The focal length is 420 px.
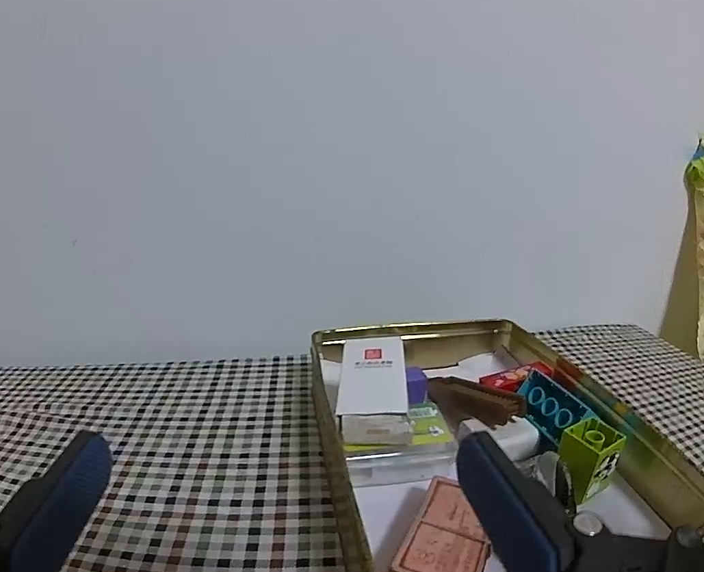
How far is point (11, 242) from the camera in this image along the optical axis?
33.5 centimetres

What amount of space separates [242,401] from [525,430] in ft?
0.691

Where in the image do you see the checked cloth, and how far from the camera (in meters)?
(191, 464), 0.232 meters

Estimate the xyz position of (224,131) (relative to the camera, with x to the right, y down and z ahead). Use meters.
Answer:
(-0.114, -0.146, 0.359)

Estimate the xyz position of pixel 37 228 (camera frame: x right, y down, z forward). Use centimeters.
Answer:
(-31.8, -6.6, 34.0)

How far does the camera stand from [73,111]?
320 mm

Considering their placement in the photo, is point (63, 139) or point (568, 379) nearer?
point (568, 379)

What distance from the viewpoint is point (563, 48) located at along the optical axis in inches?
15.52

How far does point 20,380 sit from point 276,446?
274mm

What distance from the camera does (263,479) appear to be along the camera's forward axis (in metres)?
0.225

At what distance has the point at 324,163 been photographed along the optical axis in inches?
15.21

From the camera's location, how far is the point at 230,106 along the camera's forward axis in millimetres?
353

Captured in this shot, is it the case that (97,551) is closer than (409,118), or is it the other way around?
(97,551)

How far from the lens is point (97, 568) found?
0.138m

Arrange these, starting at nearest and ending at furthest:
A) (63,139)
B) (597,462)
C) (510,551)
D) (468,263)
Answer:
(510,551), (597,462), (63,139), (468,263)

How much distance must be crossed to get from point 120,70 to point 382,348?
0.346 meters

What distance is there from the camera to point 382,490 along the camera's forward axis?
0.214m

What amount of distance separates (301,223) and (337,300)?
0.085 meters

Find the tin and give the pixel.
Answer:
(698, 488)
